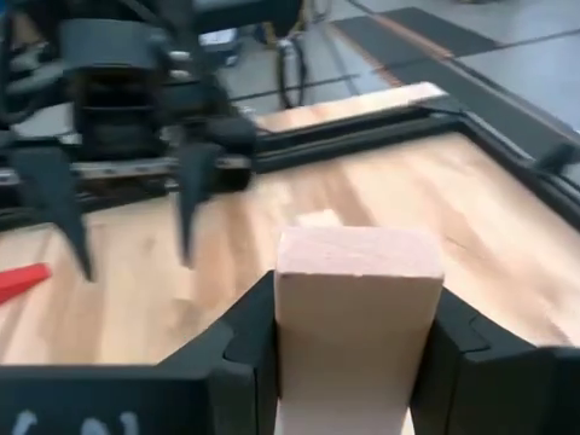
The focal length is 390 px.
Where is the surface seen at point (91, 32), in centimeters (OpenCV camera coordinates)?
(-11.2, -10.4, 21.7)

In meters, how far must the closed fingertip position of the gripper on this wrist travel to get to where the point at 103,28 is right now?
0.205

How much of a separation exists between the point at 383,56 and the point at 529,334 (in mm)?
3182

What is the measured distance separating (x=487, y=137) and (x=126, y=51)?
0.473 metres

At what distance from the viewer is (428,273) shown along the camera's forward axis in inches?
2.77

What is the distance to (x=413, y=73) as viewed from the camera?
282.8cm

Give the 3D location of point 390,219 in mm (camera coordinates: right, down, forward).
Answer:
(115, 2, 446)

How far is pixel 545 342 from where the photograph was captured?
0.313 meters

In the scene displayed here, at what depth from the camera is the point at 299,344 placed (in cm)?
7.9

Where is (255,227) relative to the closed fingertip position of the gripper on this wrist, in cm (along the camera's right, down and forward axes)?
(-5.1, -0.7, 35.3)

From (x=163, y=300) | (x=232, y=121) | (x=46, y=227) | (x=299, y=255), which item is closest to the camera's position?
(x=299, y=255)

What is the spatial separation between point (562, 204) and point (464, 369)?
1.468ft

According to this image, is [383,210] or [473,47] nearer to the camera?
[383,210]

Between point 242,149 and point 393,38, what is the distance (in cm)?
363.3

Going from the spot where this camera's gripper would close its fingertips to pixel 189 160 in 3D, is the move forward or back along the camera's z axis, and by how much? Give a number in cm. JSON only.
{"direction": "forward", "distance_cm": 14.6}

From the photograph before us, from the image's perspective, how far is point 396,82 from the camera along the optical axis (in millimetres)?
2733

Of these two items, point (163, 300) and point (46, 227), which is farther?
point (46, 227)

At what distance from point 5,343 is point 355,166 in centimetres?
44.5

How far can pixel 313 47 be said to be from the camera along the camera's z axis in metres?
3.453

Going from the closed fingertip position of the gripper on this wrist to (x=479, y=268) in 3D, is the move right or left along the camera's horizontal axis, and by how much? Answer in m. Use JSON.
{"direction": "right", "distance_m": 0.174}

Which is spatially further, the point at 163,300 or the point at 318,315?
the point at 163,300

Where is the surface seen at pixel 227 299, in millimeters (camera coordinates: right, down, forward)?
(-62, 81, 386)

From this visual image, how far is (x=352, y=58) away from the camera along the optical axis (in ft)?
10.440

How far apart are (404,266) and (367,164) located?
1.569 feet

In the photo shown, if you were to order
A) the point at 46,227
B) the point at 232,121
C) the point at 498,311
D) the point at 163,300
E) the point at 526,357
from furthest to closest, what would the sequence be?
the point at 46,227
the point at 163,300
the point at 498,311
the point at 232,121
the point at 526,357

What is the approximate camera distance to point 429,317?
2.88 inches

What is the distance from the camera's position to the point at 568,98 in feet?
7.618
